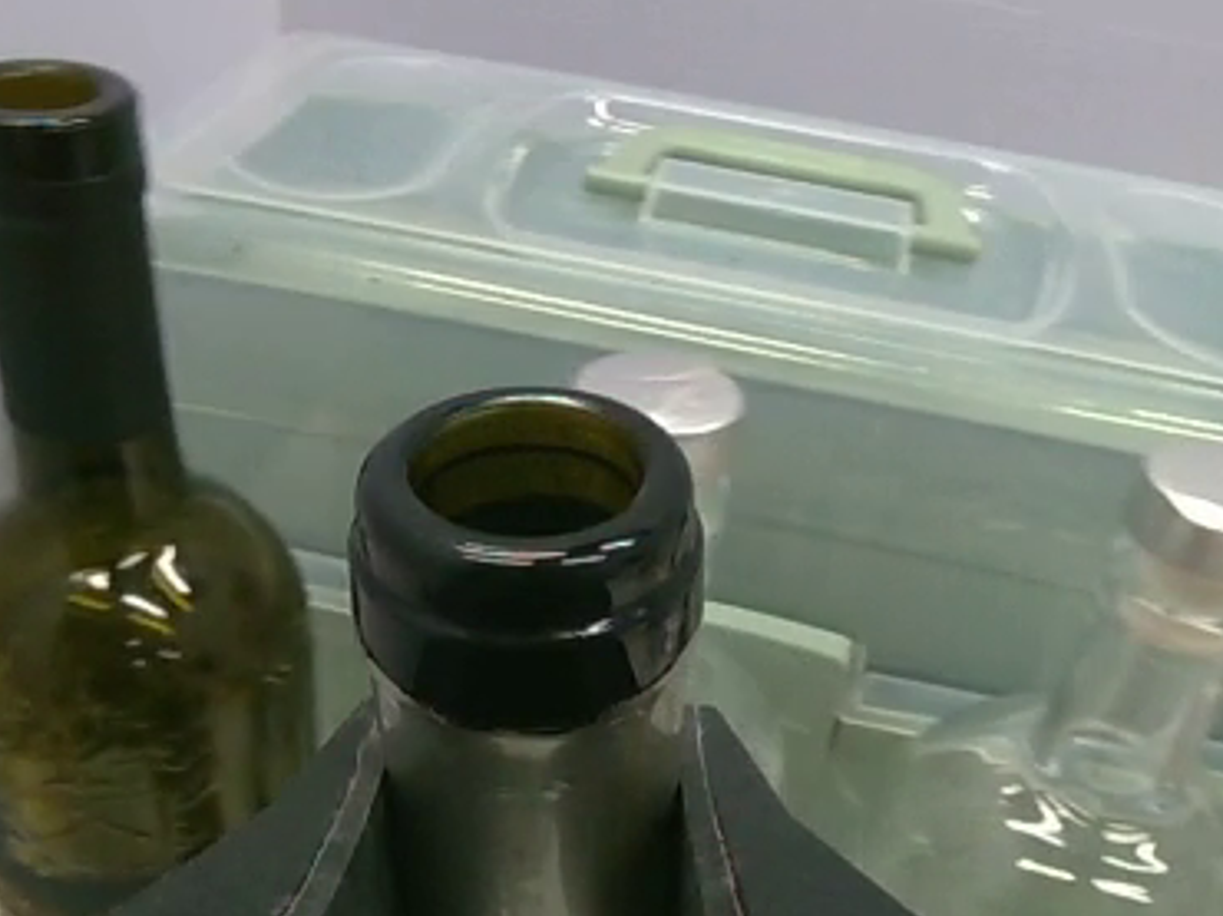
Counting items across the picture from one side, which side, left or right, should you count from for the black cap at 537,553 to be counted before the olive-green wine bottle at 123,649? right
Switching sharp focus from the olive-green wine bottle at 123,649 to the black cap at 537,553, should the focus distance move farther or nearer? nearer
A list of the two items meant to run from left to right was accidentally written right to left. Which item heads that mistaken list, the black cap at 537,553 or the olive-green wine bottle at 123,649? the black cap
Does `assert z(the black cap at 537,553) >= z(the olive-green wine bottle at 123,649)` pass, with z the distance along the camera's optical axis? no
